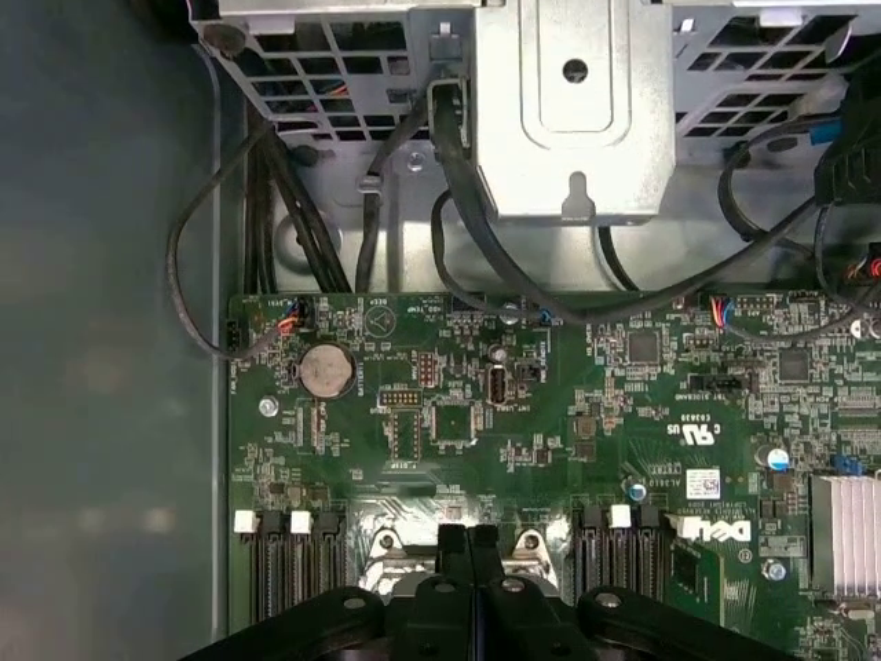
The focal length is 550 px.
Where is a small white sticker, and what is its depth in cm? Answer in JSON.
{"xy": [704, 484], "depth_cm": 20.9}
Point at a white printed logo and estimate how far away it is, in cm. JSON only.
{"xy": [712, 530], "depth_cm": 20.9}
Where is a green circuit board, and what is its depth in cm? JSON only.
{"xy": [361, 427], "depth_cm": 21.3}
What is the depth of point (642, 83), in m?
0.132
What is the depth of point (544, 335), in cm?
21.3
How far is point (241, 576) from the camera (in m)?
0.210
